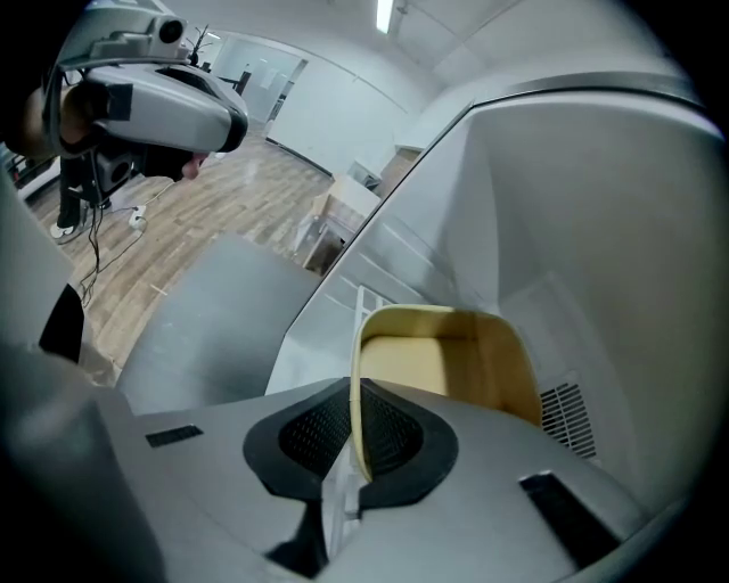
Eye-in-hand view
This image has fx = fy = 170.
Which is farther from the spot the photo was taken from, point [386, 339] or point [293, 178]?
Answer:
Point [293, 178].
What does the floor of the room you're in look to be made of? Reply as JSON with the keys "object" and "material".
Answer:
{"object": "floor", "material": "wood or wood-look planks"}
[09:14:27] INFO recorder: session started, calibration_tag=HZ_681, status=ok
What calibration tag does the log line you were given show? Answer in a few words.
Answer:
HZ_681
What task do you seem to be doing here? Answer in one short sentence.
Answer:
I seem to be putting a yellowish open-top bin into a white compartment, or taking it out.
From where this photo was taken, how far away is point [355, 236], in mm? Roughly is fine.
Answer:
174 millimetres.
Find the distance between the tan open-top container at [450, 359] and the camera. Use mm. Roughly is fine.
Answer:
145 millimetres.
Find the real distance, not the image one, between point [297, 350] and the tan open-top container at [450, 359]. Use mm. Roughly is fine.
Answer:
274 millimetres.
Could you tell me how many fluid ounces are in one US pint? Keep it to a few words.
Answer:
16 US fluid ounces
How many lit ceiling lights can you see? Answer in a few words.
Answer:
Just one.
